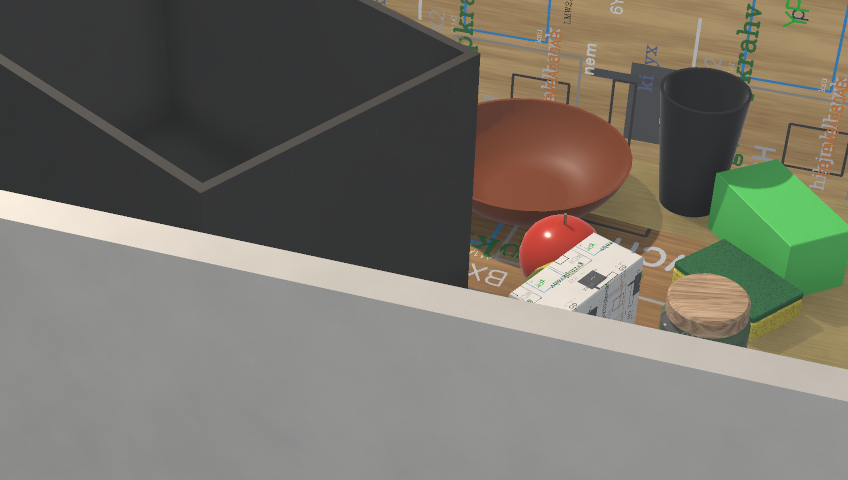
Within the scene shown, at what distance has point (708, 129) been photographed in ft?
4.249

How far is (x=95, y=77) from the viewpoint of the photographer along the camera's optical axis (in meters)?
1.378

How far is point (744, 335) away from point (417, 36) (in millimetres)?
330

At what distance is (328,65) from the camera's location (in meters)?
1.260

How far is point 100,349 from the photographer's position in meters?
0.741

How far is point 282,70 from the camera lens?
4.294 feet

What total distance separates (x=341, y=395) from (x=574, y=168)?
724 millimetres

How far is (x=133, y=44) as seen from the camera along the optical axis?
139.3 centimetres

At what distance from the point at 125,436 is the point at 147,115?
71.3 centimetres

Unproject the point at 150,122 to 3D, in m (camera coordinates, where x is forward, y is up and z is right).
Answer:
(1.450, 0.109, -0.253)

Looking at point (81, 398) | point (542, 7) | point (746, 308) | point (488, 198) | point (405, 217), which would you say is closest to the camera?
point (81, 398)

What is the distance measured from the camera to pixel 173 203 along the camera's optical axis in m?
1.014

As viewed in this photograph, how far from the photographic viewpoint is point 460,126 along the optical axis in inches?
45.64

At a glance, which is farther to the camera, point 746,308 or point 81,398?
point 746,308

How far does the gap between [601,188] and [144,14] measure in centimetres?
43.2

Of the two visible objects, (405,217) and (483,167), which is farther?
(483,167)

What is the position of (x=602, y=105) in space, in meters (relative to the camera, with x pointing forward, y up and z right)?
(1.798, 0.154, 0.205)
